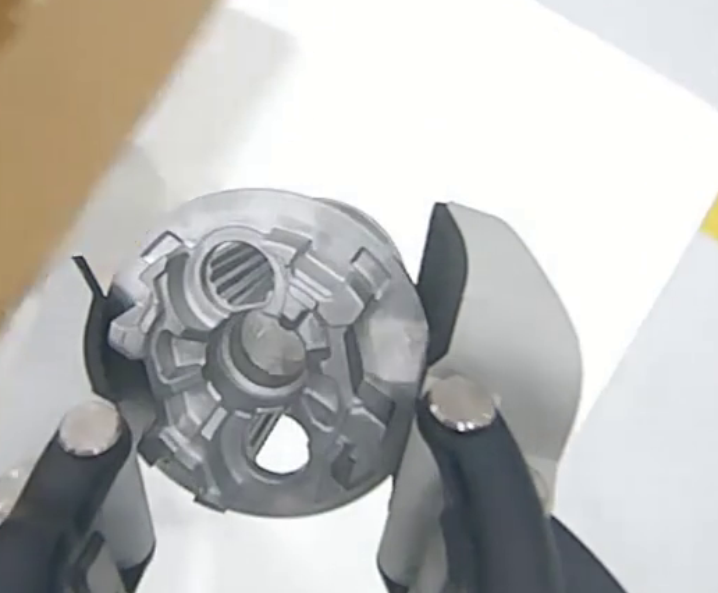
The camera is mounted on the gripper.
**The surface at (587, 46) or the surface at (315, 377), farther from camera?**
The surface at (587, 46)

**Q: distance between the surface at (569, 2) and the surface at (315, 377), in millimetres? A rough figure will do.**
About 1196mm

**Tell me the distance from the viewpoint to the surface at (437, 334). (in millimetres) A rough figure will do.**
About 100mm

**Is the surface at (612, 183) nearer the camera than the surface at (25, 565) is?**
No

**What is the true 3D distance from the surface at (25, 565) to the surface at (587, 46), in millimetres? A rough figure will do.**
About 478mm

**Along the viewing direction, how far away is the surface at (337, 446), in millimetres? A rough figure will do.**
About 107mm

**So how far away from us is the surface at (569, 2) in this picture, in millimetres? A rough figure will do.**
About 1124mm

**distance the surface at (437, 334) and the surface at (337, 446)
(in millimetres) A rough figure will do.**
About 24mm

